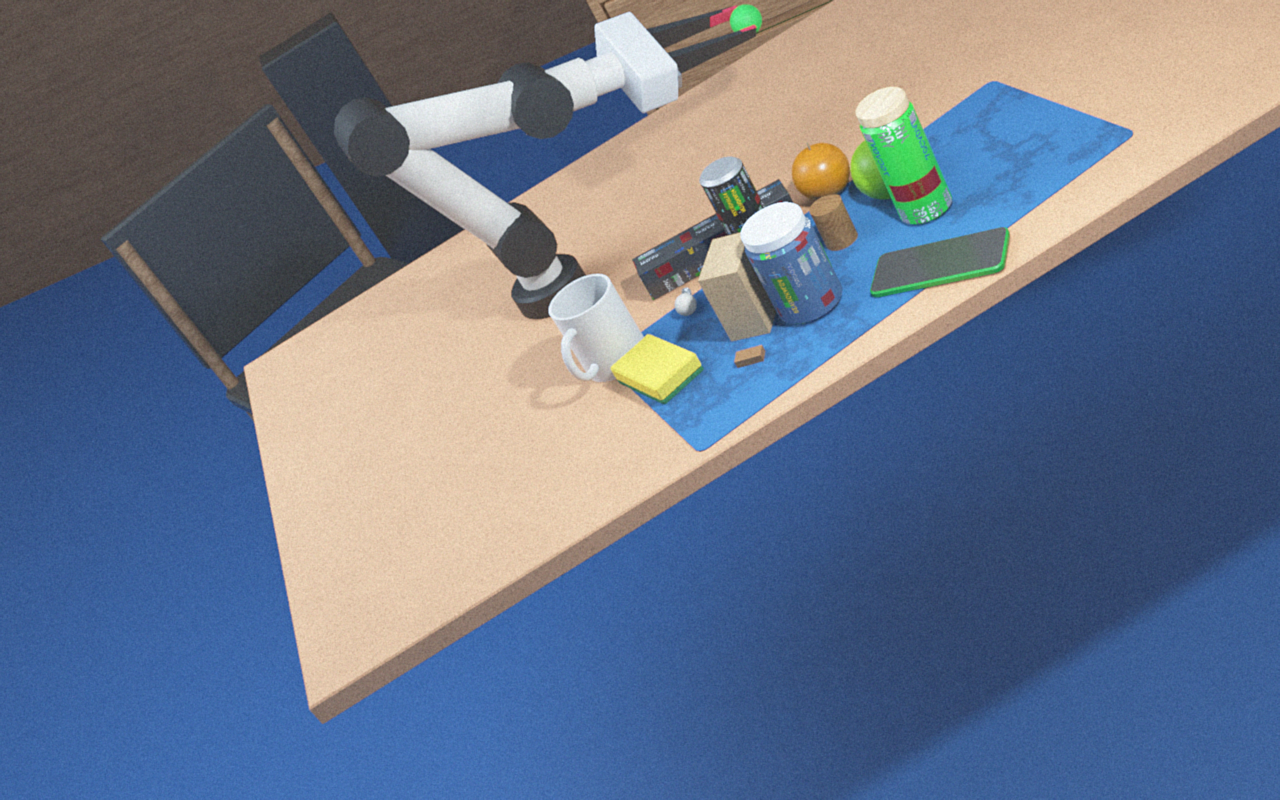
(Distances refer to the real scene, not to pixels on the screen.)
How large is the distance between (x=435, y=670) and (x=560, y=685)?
12.12 inches

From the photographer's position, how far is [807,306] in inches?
67.82

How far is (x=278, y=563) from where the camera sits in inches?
138.02

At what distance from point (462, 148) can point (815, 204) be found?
3.088m

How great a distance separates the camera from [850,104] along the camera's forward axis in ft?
6.806

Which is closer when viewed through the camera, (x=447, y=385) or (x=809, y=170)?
(x=809, y=170)

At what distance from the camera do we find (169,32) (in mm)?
4952

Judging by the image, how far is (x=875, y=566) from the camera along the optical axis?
8.679 ft

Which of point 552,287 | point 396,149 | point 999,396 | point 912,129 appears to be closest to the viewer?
point 912,129

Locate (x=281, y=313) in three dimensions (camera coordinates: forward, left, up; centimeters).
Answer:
(448.5, 100.4, 24.2)

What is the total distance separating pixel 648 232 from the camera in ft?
6.780

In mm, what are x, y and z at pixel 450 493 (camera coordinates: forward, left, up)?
(1821, 215, -106)

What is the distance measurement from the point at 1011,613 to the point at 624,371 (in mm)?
937

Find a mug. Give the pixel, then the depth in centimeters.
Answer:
(593, 327), 179.5 centimeters

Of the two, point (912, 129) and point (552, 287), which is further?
point (552, 287)

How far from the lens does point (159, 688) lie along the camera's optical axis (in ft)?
10.999

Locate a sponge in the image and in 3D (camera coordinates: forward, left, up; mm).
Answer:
(657, 369), at (1765, -19, 34)

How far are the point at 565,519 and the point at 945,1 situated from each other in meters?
0.960

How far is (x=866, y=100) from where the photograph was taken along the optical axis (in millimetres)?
1736
